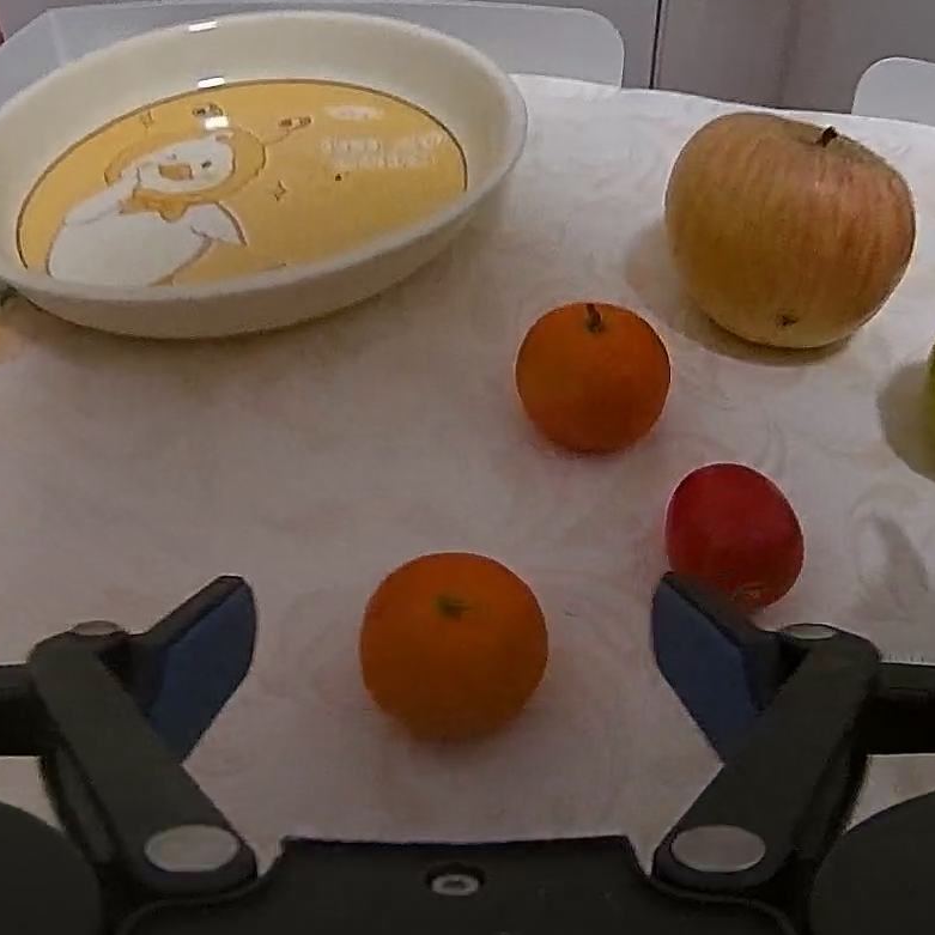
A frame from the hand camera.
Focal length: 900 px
[request] If a crop mistakenly cut the little red fruit located at (x=733, y=533) out of the photo, which half was removed, left or right?
[reply] right
[request] Suppose a fan blew on the little red fruit located at (x=733, y=533) from the side that faces the centre of the picture. Which way would it get pushed, right or left?
[reply] right
